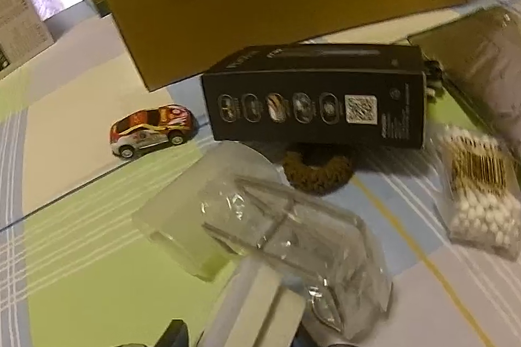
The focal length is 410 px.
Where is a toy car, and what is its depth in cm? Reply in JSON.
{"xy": [168, 123], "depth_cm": 27.9}
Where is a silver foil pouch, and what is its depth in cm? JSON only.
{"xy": [517, 81], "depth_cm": 18.8}
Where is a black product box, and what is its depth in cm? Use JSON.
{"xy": [338, 93], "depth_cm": 19.8}
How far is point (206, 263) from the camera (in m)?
0.213
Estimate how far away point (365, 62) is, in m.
0.196
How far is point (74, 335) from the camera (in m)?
0.213
